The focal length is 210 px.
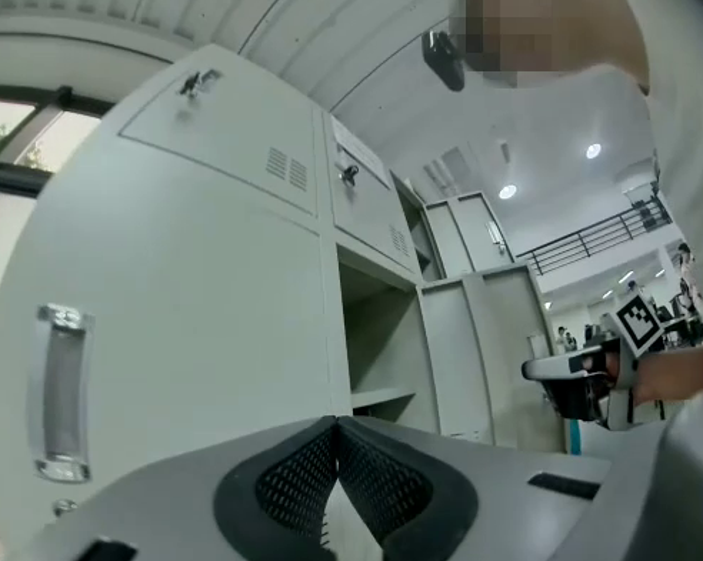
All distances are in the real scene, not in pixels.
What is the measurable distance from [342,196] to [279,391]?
1.072 ft

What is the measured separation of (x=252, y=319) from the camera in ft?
0.564

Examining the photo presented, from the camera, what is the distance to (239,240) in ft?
0.630

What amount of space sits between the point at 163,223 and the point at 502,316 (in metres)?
0.546

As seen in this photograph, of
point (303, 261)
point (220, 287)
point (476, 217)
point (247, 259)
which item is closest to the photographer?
point (220, 287)

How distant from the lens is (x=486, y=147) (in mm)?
3983

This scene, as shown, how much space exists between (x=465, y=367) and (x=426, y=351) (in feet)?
0.279

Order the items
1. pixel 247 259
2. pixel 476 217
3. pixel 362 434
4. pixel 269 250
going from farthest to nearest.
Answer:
pixel 476 217, pixel 269 250, pixel 247 259, pixel 362 434

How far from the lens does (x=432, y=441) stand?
0.223 feet

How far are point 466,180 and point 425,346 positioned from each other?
5636 millimetres

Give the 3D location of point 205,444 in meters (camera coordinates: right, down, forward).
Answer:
(-0.100, 0.110, 0.102)

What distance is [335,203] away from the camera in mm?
348

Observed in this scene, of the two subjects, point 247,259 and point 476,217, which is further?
point 476,217

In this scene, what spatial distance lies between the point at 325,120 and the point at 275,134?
24.4 centimetres

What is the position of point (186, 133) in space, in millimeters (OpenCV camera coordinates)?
(-180, -176, 186)

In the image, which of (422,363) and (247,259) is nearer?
(247,259)

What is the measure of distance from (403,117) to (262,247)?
1847 millimetres

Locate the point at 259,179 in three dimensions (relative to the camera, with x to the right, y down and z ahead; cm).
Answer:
(-11.0, -12.8, 24.4)

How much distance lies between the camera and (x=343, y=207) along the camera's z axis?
36.3cm

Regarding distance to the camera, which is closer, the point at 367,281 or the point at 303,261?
the point at 303,261

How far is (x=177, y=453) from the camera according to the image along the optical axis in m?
0.086

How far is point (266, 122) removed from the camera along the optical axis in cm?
30.5

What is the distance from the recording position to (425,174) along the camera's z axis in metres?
4.478
